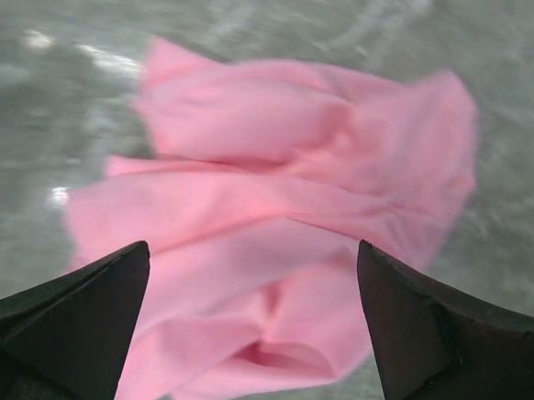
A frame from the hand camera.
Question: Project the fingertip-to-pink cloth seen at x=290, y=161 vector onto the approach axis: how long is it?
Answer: Roughly 105 millimeters.

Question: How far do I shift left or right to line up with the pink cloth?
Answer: 23 millimeters to the right, more or less.

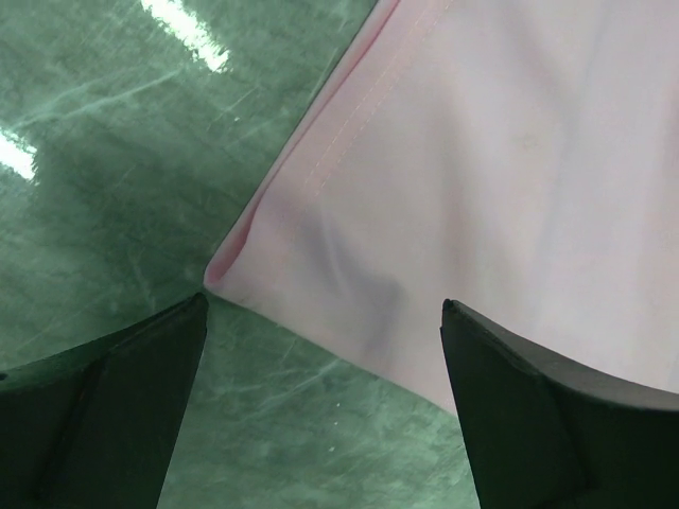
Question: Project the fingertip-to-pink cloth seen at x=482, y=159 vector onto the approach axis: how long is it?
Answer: Roughly 63 millimeters.

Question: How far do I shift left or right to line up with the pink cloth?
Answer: 66 millimeters to the right, more or less.

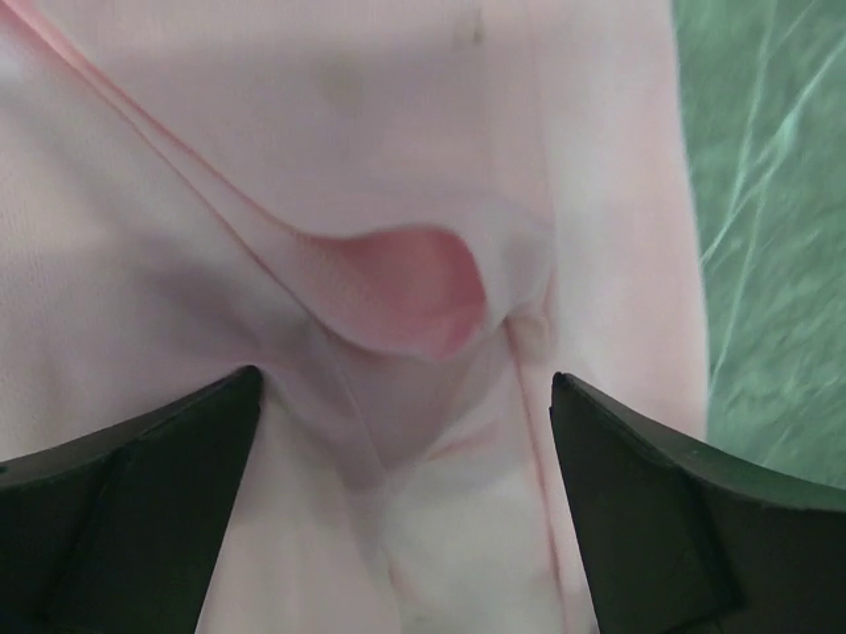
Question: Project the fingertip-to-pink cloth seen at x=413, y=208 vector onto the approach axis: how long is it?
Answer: Roughly 48 millimeters.

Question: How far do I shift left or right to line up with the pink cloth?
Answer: 3 millimeters to the right, more or less.

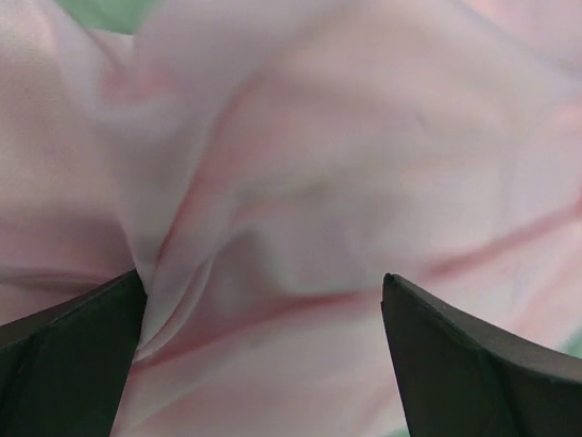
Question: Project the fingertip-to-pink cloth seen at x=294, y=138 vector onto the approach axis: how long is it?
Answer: Roughly 39 millimeters.

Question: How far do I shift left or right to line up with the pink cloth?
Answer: 11 millimeters to the right, more or less.

